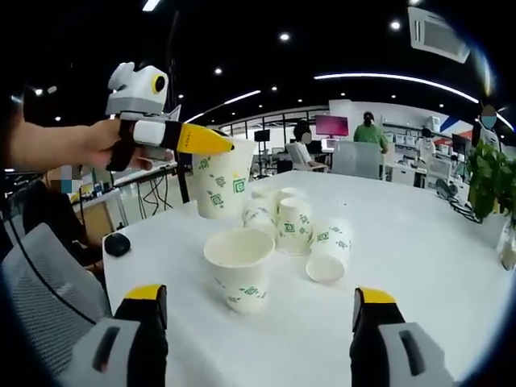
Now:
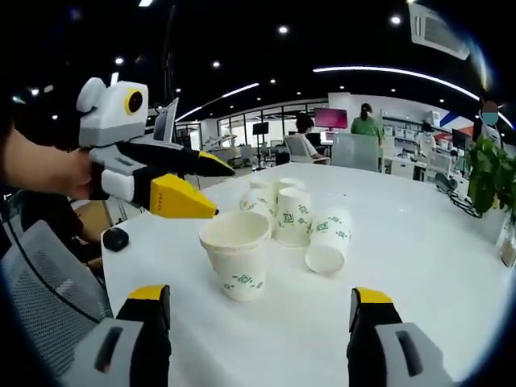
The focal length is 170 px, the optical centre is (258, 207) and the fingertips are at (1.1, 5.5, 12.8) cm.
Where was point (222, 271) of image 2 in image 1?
[226, 284]
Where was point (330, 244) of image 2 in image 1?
[331, 254]
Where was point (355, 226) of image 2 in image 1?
[355, 235]
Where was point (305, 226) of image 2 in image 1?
[306, 236]
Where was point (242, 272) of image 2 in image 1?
[248, 285]
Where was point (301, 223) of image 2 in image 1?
[302, 233]
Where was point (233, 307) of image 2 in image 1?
[237, 317]
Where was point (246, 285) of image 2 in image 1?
[252, 296]
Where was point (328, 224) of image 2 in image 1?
[329, 234]
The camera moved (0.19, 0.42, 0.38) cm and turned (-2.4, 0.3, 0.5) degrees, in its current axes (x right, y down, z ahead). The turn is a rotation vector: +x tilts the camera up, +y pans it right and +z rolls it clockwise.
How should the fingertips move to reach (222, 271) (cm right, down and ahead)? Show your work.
In image 1: (226, 284)
Lens distortion: small
Without the rotation = (226, 284) rotated by (2.4, -0.3, -0.5) degrees = (226, 276)
Parallax in y = 276 − 271 = 5 px, too small to triangulate
Depth by eye ≈ 15.6 cm
Right of the camera ≈ -3.6 cm
Down from the camera ≈ 6.2 cm
From the fingertips = (right, down, depth) − fingertips = (-3.6, 6.2, 15.6) − (1.1, 5.5, 12.8) = (-4.7, 0.7, 2.8) cm
If I closed now, would that point be between the fingertips? no
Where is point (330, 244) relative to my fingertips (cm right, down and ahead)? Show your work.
In image 1: (331, 254)
Lens distortion: small
Without the rotation = (331, 254) rotated by (2.4, -0.3, -0.5) degrees = (330, 246)
Parallax in y = 246 − 244 = 2 px, too small to triangulate
Depth by eye ≈ 18.6 cm
Right of the camera ≈ 8.5 cm
Down from the camera ≈ 4.4 cm
From the fingertips = (right, down, depth) − fingertips = (8.5, 4.4, 18.6) − (1.1, 5.5, 12.8) = (7.4, -1.1, 5.8) cm
If I closed now, would that point be between the fingertips? no
